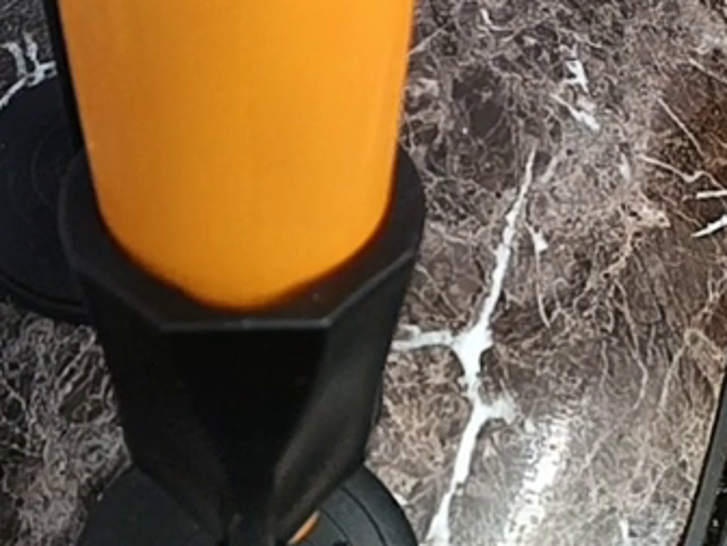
Operator: The spot at pixel [308, 334] or the spot at pixel [671, 241]: which one is farther away from the camera?
Robot: The spot at pixel [671, 241].
Operator: the camera and the spot at pixel [533, 66] more than 20 centimetres apart?
Robot: Yep.
Operator: Which is farther away in this picture, the spot at pixel [702, 482] or the spot at pixel [154, 258]?
Robot: The spot at pixel [702, 482].
